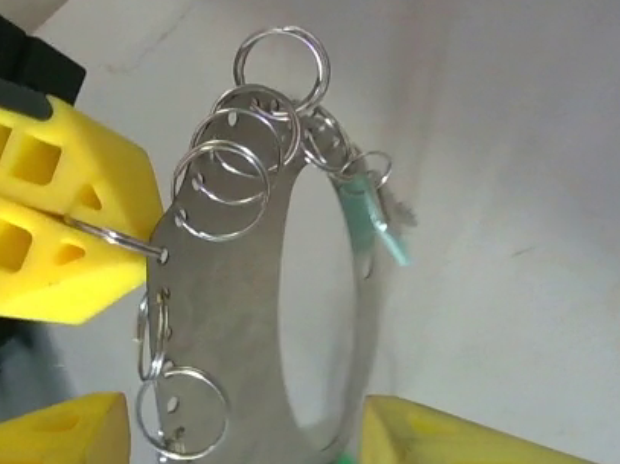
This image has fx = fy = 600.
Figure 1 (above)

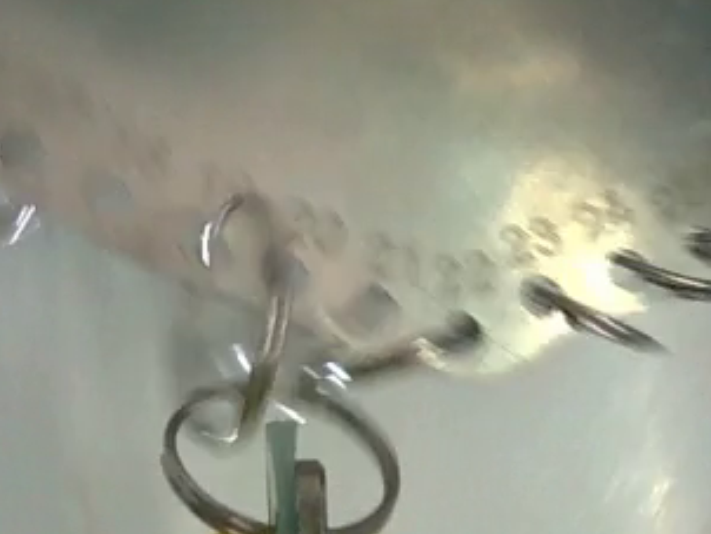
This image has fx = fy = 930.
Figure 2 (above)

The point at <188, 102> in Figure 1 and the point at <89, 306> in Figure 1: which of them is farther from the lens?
point at <188, 102> in Figure 1
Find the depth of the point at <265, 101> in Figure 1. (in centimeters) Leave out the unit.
14.0
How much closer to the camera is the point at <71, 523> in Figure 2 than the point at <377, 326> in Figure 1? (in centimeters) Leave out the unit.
16.5
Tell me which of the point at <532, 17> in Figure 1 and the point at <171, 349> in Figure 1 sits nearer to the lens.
point at <171, 349> in Figure 1
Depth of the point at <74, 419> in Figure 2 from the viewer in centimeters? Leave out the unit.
11.8
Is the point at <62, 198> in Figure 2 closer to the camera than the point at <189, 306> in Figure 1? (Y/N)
Y
